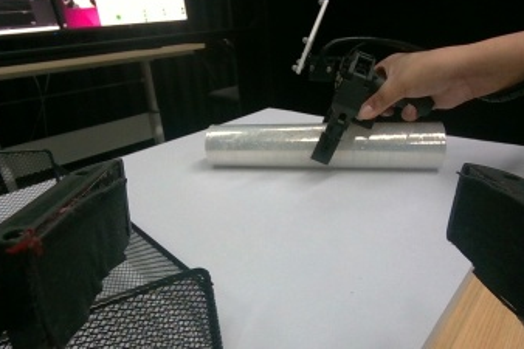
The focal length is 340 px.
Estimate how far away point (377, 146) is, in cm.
42.3
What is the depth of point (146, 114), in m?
1.780
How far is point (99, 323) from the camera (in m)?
0.153
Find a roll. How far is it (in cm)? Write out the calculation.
Position in the image: (397, 145)
Opposite edges: (205, 145), (445, 145)
Apparent size = 445 - 205 = 240 px
True size: about 30.9 cm
Depth = focal length * true size / apparent size = 340 * 30.9 / 240 = 43.8 cm
